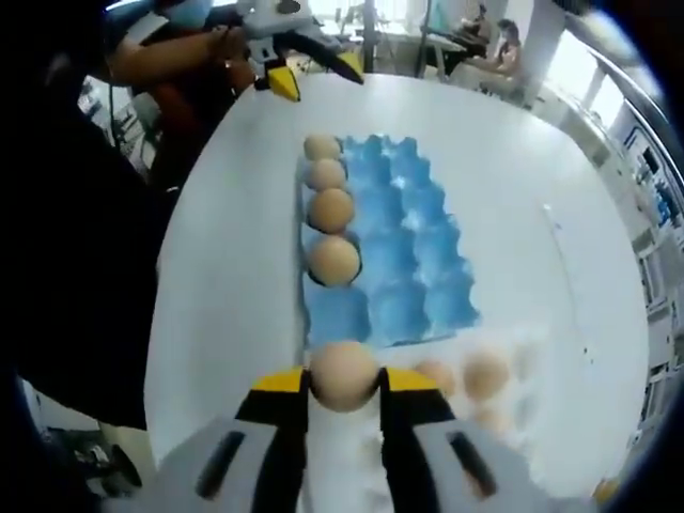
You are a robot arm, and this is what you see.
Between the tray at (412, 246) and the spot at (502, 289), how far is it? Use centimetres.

12.2 cm

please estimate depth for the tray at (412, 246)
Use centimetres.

18.5 cm

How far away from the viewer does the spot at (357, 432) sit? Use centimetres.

12.8 cm

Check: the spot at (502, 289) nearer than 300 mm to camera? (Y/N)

Y

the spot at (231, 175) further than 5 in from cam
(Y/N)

Y

